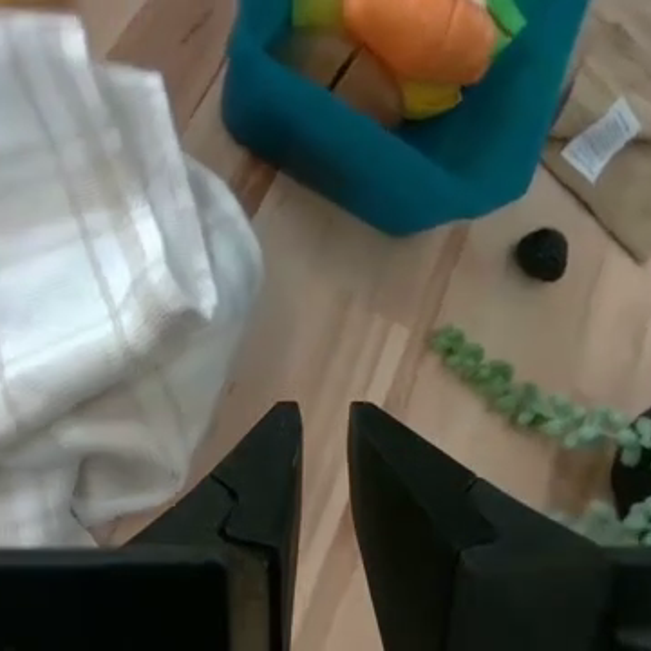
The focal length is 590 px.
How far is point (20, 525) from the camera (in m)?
0.186
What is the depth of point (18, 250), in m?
0.199
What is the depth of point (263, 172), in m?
0.263
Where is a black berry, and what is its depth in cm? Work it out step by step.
Location: (543, 250)
Edges: (514, 254), (566, 254)
Size in pixels = 566 − 514 = 52 px
Real size ≈ 2.5 cm
Depth = focal length × real size ÷ size in pixels = 590 × 2.5 ÷ 52 = 28.4 cm
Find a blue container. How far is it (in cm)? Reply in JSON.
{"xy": [424, 174], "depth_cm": 21.5}
